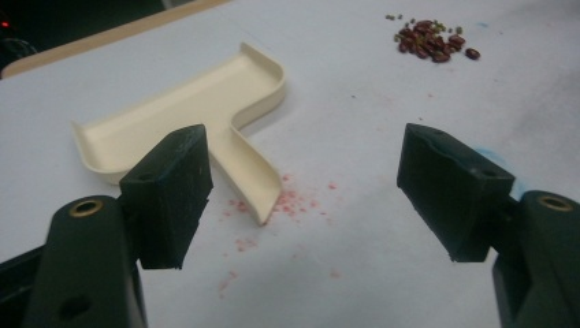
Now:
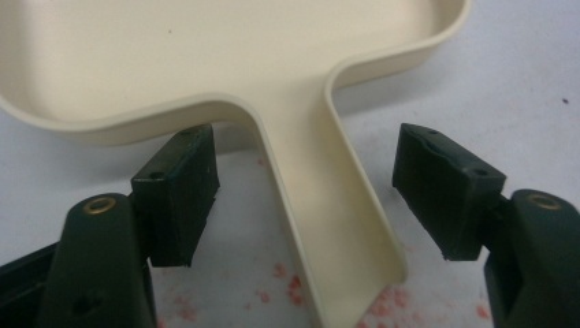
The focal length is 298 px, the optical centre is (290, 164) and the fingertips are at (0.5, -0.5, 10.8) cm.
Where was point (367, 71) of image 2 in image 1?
[252, 113]
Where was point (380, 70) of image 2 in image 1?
[258, 111]
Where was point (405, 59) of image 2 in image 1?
[267, 102]
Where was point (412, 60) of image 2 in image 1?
[273, 102]
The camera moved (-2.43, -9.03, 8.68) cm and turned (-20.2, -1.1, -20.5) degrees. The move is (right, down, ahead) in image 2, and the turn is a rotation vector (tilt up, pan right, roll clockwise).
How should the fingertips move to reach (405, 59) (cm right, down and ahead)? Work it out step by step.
Match in image 1: (267, 102)
Lens distortion: small
With the camera's turn undone = (267, 102) rotated by (20.2, 1.1, 20.5) degrees = (317, -23)
Disparity in x = 317 - 405 = -88 px
Pixels from centre = 317 - 290 = 27 px
Depth = (focal length * move right - pixels from centre * move ahead) / disparity = (298 * (-2.43) - 27 * 8.68) / (-88) = (-724.14 - 234.36) / (-88) = -958.5 / (-88) = 10.9 cm
Right of the camera = (x - centre x) * depth / focal length = (405 - 290) * 10.9 / 298 = 4.2 cm
Down from the camera = (y - centre y) * depth / focal length = (59 - 164) * 10.9 / 298 = -3.8 cm
Offset = (right, down, depth) - fingertips = (4.2, -3.8, 10.9) - (0.5, -0.5, 10.8) = (3.7, -3.3, 0.1) cm
Between the fingers? no
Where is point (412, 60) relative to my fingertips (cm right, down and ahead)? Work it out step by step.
Match in image 1: (273, 102)
Lens distortion: small
With the camera's turn undone = (273, 102) rotated by (20.2, 1.1, 20.5) degrees = (324, -21)
Disparity in x = 324 - 412 = -88 px
Pixels from centre = 324 - 290 = 34 px
Depth = (focal length * move right - pixels from centre * move ahead) / disparity = (298 * (-2.43) - 34 * 8.68) / (-88) = (-724.14 - 295.12) / (-88) = -1019.26 / (-88) = 11.6 cm
Right of the camera = (x - centre x) * depth / focal length = (412 - 290) * 11.6 / 298 = 4.7 cm
Down from the camera = (y - centre y) * depth / focal length = (60 - 164) * 11.6 / 298 = -4.0 cm
Offset = (right, down, depth) - fingertips = (4.7, -4.0, 11.6) - (0.5, -0.5, 10.8) = (4.2, -3.5, 0.8) cm
Between the fingers? no
